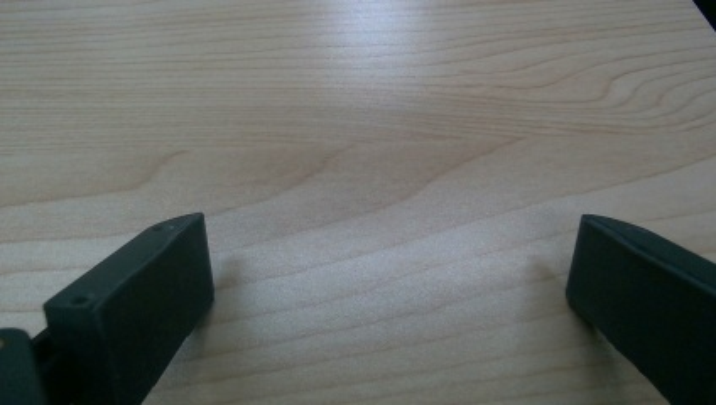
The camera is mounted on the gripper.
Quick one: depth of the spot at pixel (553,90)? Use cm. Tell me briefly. Depth: 13.0 centimeters.
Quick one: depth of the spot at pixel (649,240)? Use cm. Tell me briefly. Depth: 6.9 centimeters.
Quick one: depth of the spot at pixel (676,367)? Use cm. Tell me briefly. Depth: 6.1 centimeters.
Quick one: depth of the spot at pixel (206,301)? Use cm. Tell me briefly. Depth: 8.9 centimeters.
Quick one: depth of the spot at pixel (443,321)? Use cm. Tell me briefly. Depth: 9.3 centimeters.
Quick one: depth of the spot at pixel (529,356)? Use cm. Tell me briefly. Depth: 9.0 centimeters.
